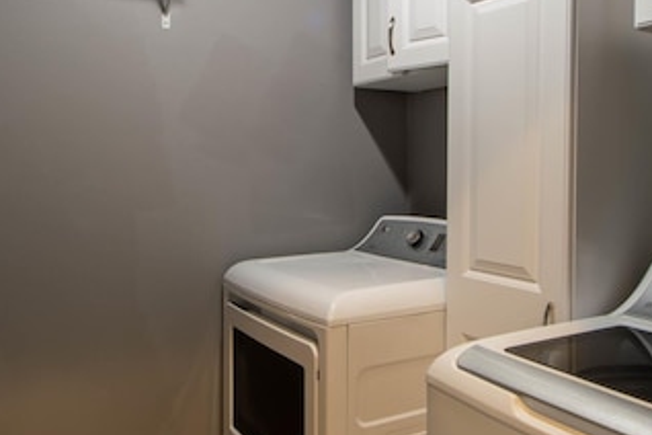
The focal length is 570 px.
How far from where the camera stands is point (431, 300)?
1617 mm

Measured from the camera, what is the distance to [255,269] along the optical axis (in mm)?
1895

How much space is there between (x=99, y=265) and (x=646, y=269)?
1.60 m

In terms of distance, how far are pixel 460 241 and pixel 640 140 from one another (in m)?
0.52

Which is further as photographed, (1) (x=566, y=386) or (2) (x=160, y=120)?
(2) (x=160, y=120)

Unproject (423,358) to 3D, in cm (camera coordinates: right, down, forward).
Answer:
(27, 39, 162)

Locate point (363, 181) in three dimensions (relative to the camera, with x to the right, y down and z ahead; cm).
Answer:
(15, -15, 235)

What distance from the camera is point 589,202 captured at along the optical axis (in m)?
1.32

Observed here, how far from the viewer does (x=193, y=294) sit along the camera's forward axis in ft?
6.63

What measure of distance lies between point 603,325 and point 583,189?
30 centimetres

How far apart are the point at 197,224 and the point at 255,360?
1.68 feet

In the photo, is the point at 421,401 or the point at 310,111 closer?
the point at 421,401

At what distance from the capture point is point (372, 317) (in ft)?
4.99

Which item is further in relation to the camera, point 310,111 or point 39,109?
point 310,111

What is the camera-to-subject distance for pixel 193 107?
1984 millimetres

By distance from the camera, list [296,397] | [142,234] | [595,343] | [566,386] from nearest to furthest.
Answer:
[566,386]
[595,343]
[296,397]
[142,234]

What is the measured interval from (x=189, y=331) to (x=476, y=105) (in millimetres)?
1232

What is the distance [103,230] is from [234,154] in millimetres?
520

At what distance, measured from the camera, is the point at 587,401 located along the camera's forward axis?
0.90 meters

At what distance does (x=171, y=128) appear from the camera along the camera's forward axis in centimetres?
195

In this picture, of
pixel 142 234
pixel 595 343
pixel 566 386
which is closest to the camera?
pixel 566 386

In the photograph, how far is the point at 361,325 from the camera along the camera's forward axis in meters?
1.51

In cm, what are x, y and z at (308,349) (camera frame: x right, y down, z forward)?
(-5, 34, 151)
